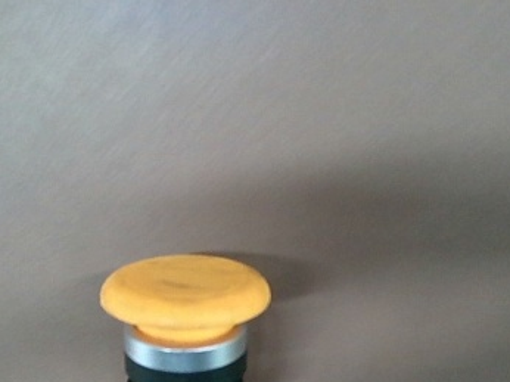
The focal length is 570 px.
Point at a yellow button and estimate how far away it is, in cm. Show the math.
Pixel: (183, 300)
Edges: (100, 300), (269, 300)
Span in the image = 269 - 100 = 169 px
True span ≈ 3.6 cm
Distance from the camera = focal length × true span / span in the image = 570 × 3.6 / 169 = 12.1 cm
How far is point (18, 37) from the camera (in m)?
0.149
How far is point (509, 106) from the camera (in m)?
0.144
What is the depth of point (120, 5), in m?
0.145
